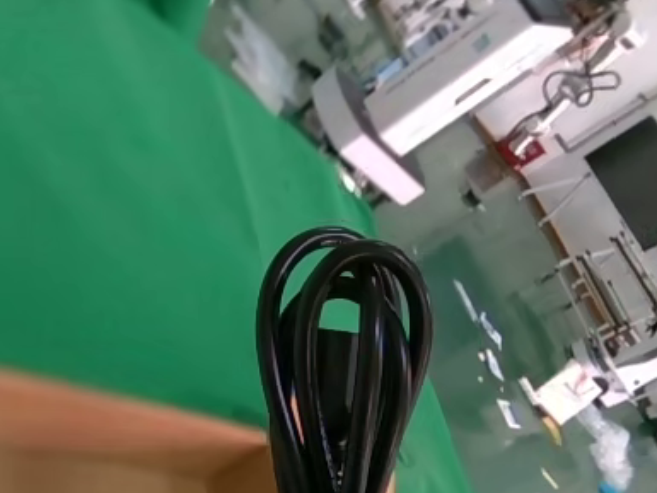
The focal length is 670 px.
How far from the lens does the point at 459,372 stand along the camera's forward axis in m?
3.160

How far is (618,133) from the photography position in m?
6.216

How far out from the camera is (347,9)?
16.441 ft

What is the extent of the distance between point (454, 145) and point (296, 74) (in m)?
2.528

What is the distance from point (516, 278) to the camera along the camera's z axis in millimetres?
4984

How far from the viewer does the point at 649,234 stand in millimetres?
5858

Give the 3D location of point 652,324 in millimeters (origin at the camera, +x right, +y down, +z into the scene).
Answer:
(2398, 588, 5041)

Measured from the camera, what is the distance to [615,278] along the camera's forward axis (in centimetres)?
580.5

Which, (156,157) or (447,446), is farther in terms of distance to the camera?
(447,446)

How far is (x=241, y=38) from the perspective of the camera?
3.043 meters

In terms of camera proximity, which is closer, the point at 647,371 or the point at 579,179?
the point at 647,371

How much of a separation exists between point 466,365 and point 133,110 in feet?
9.615

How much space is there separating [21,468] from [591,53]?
329.0cm

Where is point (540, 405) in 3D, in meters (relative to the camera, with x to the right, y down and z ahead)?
(1.135, 0.856, 3.595)

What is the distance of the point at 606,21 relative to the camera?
10.222 feet

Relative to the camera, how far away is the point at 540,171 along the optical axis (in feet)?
20.855

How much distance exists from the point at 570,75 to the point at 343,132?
103.7cm

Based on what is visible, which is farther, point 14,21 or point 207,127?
point 207,127

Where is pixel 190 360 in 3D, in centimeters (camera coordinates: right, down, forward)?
(-9.1, 7.5, 43.1)

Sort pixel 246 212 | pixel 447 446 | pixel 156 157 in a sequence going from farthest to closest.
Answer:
pixel 447 446, pixel 246 212, pixel 156 157

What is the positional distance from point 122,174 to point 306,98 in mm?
2921

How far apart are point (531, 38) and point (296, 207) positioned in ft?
8.150

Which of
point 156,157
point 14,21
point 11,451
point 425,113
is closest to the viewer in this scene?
point 11,451
